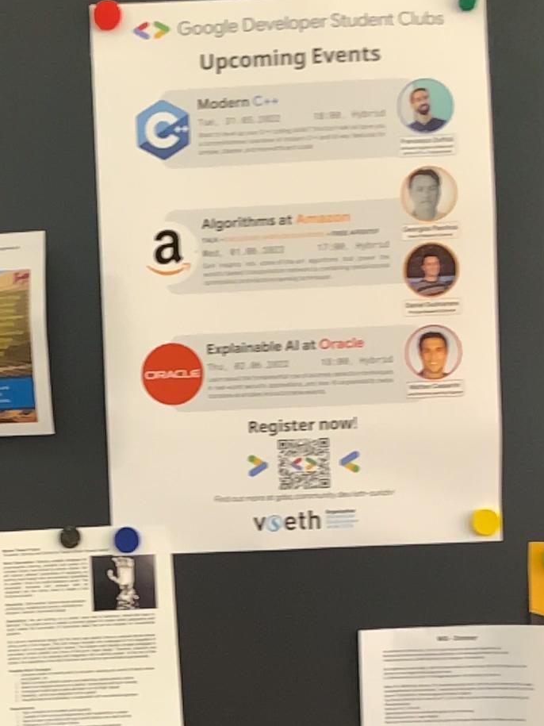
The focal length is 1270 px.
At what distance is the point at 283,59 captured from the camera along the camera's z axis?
1388 mm

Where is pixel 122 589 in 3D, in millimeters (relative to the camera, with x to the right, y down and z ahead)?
(-157, 240, 1323)

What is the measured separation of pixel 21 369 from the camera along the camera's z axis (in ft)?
4.30

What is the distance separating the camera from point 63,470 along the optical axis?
4.38 ft

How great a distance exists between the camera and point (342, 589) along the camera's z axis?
1.35 meters

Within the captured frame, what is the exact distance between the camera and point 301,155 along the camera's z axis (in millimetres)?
1380

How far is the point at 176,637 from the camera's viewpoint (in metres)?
1.33

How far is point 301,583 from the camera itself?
134cm

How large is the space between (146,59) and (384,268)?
0.33m

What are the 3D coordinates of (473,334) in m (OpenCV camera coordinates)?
(0.21, -0.03, 1.38)

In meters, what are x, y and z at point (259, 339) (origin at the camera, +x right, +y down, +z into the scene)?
(-0.01, -0.02, 1.36)

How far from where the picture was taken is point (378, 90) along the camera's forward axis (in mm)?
1394

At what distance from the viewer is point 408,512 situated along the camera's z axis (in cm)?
136
